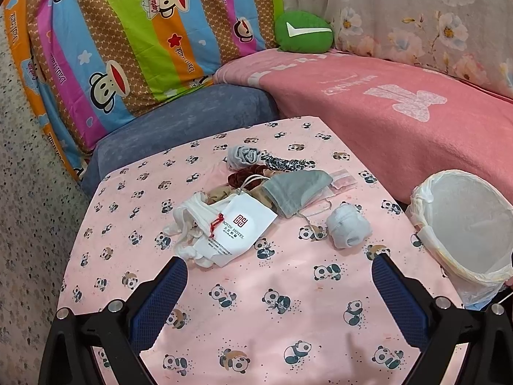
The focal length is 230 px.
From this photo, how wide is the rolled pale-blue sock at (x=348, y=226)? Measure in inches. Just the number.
2.1
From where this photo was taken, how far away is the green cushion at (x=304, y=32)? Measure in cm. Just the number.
106.6
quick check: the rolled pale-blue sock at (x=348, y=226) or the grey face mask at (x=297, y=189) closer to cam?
rolled pale-blue sock
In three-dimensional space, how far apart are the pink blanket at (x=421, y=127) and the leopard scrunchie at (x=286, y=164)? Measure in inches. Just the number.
13.4
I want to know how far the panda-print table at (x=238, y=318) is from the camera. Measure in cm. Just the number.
24.0
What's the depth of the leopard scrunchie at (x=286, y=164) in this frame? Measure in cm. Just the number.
39.4
